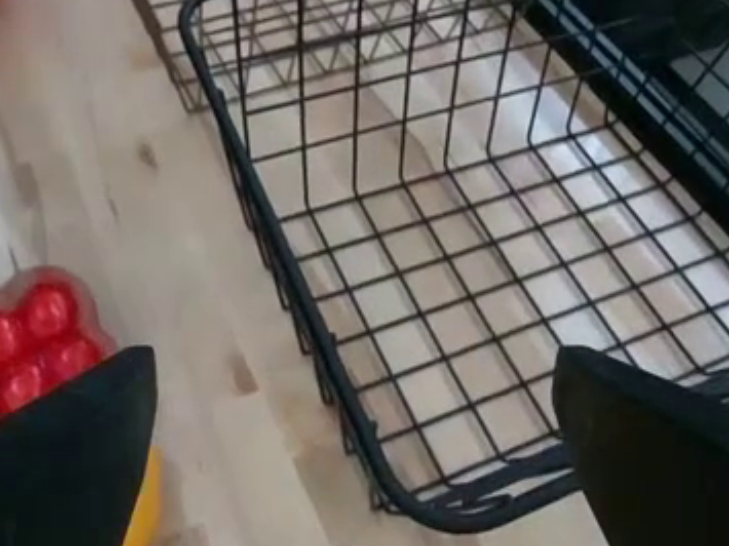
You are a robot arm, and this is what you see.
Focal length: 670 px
Point x=292, y=323 sits 0.32 m from the camera.
The distance from the camera to point x=11, y=520 is 0.06 m.
The distance from the camera to point x=461, y=471 is 0.29 m.
The depth of point x=329, y=50 is 0.43 m.
The estimated depth of point x=693, y=491 from the camera is 0.08 m.
From the camera's viewpoint, the farther of point x=358, y=477 and point x=9, y=464 is point x=358, y=477.
